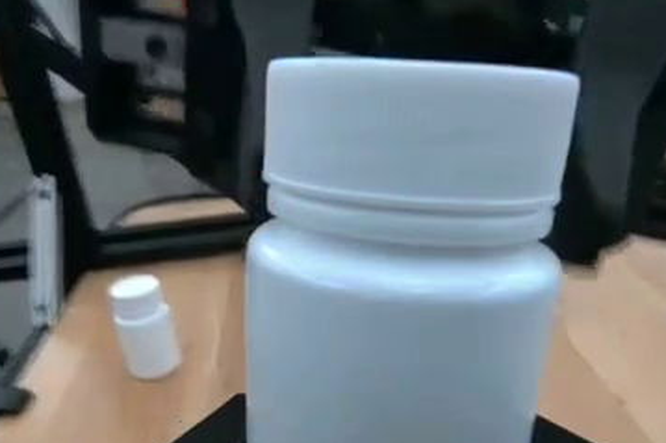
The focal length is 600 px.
What width must the gripper clear to close on the cap at (422, 132)?
0.014 m
The cap at (422, 132): how long?
around 0.035 m
Checking: how far is the bottle at (405, 271) from my camera right now?
The camera is 0.066 m from the bottle at (405, 271).
how far apart the cap at (422, 132) and the bottle at (405, 271)
Approximately 0.015 m.
